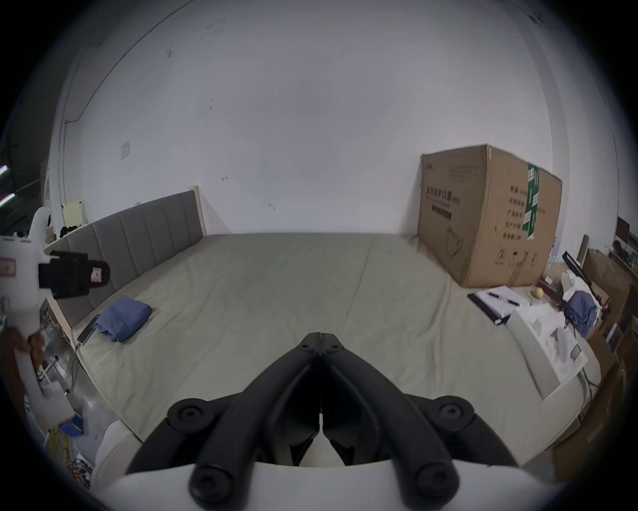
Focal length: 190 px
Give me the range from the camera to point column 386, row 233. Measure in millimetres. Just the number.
1106
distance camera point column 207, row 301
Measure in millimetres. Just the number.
539
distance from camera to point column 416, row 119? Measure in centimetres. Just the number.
81.7
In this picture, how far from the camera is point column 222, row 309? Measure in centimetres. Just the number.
50.6
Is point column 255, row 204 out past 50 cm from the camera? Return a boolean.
True
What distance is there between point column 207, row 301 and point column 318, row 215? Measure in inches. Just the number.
32.1
